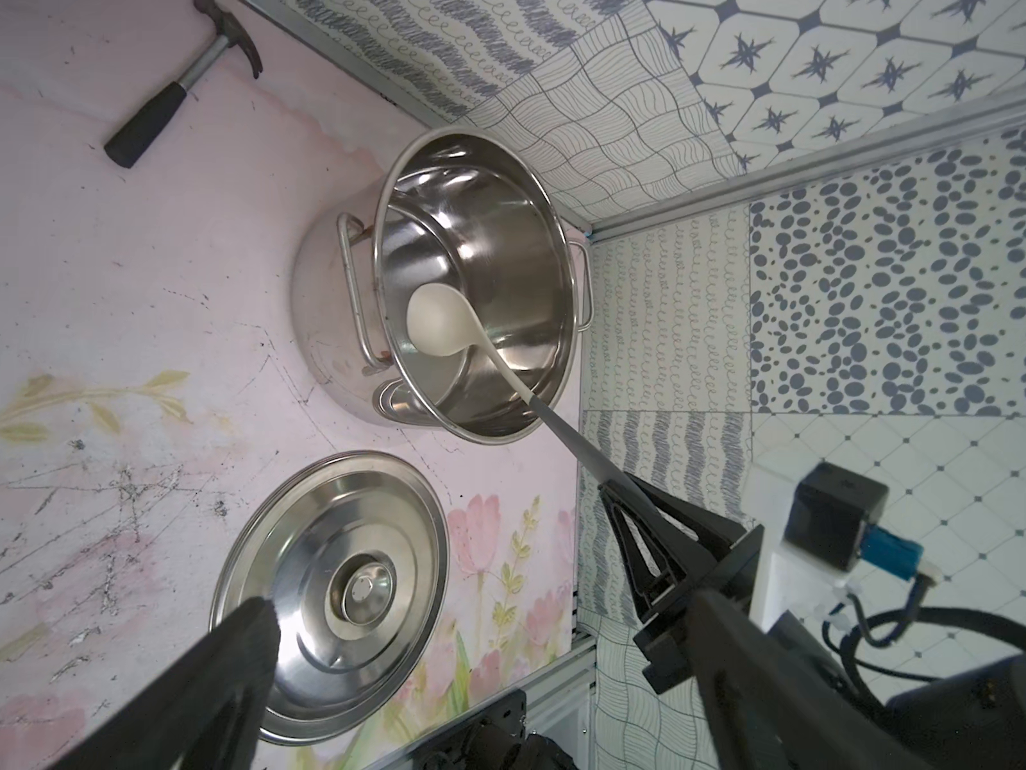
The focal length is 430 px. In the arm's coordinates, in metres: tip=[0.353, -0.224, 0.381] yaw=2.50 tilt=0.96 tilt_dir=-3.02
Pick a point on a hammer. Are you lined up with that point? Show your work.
Hammer: at (129, 142)
Going straight down, the gripper lands at: (161, 490)
Error right in the image ~ -0.043 m
Error up in the image ~ 0.248 m
Image right, in the arm's axes = (cos(yaw), sin(yaw)) = (cos(2.50), sin(2.50)) = (-0.801, 0.598)
Image up, in the arm's axes = (-sin(yaw), cos(yaw)) = (-0.598, -0.801)
Move = error right * image right + error up * image up = -0.043 * (-0.801, 0.598) + 0.248 * (-0.598, -0.801) = (-0.114, -0.224) m
New position = tip + move = (0.353, -0.224) + (-0.114, -0.224) = (0.239, -0.448) m
Distance to move = sqrt((-0.114)**2 + (-0.224)**2) = 0.251 m
Lined up (within 0.02 m)? 0.251 >= 0.02, so no
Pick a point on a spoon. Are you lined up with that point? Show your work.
Spoon: at (445, 327)
Going straight down, the gripper lands at: (161, 490)
Error right in the image ~ 0.200 m
Error up in the image ~ 0.138 m
Image right, in the arm's axes = (cos(yaw), sin(yaw)) = (cos(2.50), sin(2.50)) = (-0.801, 0.598)
Image up, in the arm's axes = (-sin(yaw), cos(yaw)) = (-0.598, -0.801)
Move = error right * image right + error up * image up = 0.200 * (-0.801, 0.598) + 0.138 * (-0.598, -0.801) = (-0.243, 0.009) m
New position = tip + move = (0.353, -0.224) + (-0.243, 0.009) = (0.110, -0.215) m
Distance to move = sqrt((-0.243)**2 + 0.009**2) = 0.243 m
Lined up (within 0.02 m)? 0.243 >= 0.02, so no
